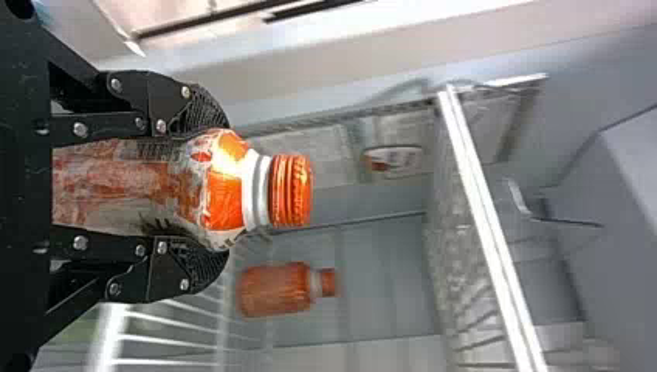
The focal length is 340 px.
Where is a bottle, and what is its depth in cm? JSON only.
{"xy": [279, 290], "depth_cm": 42.6}
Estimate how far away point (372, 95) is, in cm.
32.6
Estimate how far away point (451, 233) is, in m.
0.38
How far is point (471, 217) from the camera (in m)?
0.24
